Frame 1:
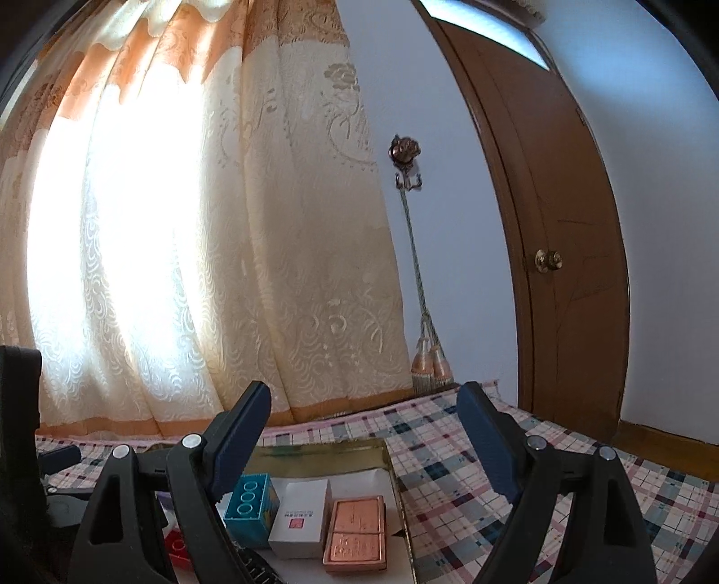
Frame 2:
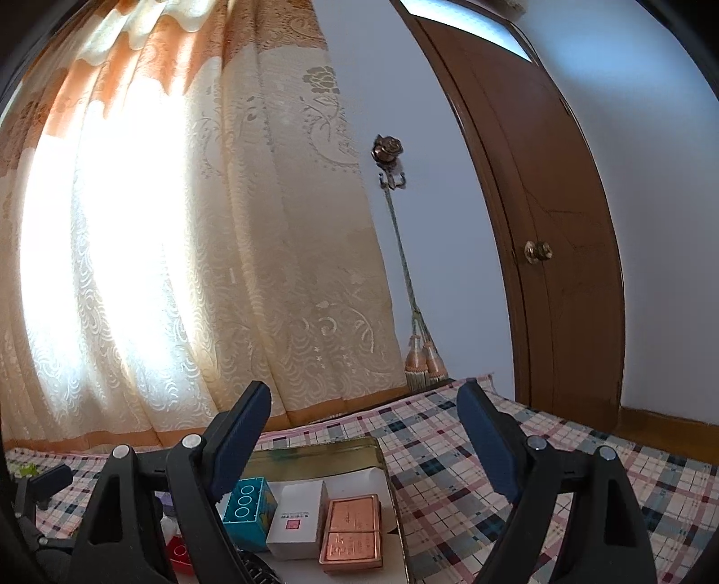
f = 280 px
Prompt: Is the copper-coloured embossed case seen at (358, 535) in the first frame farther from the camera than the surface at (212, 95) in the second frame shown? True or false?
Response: false

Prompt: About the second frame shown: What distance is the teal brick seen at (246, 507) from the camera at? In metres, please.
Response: 0.168

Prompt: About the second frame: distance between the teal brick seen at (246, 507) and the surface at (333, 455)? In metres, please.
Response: 0.110

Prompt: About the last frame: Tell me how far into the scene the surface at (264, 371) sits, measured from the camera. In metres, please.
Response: 0.391

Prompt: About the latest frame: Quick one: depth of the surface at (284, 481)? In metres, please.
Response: 0.254

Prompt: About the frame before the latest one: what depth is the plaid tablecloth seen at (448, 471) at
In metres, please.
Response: 0.242

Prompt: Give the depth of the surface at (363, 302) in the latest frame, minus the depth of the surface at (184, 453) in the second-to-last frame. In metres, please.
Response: 0.366

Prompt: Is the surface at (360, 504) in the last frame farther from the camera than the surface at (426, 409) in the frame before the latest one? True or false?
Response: false

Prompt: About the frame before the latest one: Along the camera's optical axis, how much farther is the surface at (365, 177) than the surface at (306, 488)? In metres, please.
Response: 0.192

